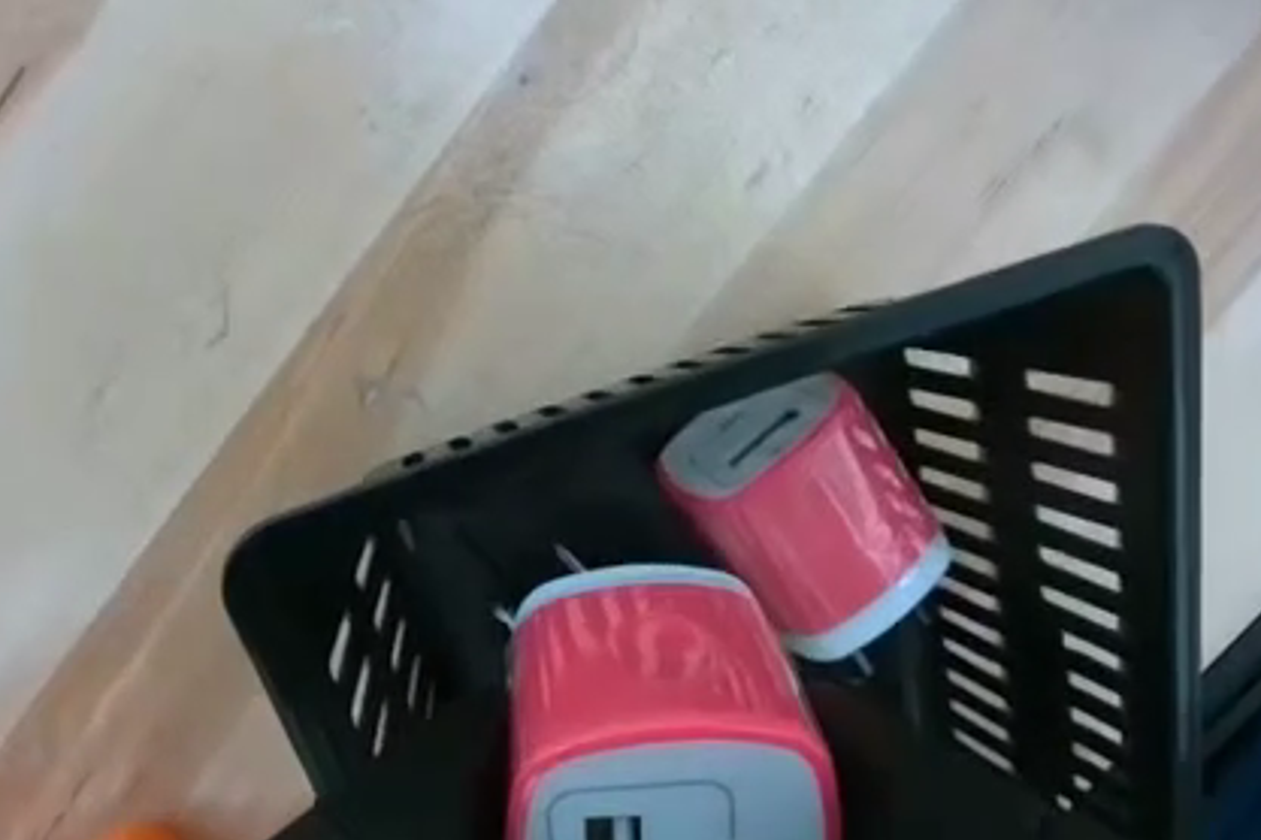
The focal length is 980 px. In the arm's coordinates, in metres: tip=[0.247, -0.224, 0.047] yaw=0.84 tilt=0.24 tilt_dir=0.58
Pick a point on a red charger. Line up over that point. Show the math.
Red charger: at (669, 808)
Spot straight below the gripper: (655, 718)
Offset right in the image ≈ -0.007 m
Offset up in the image ≈ 0.008 m, ignoring height (the point only appears below the landing spot because of the viewpoint)
Image right, in the arm's axes = (cos(yaw), sin(yaw)) = (cos(0.84), sin(0.84)) = (0.667, 0.745)
Image up, in the arm's axes = (-sin(yaw), cos(yaw)) = (-0.745, 0.667)
Move = offset right × image right + offset up × image up = -0.007 × (0.667, 0.745) + 0.008 × (-0.745, 0.667) = (-0.011, 0.000) m
Target = tip + move = (0.247, -0.224) + (-0.011, 0.000) = (0.236, -0.224) m
Distance to move = √((-0.011)² + 0.000²) = 0.011 m
Lined up before the move (within 0.02 m)? 0.011 < 0.02, so yes
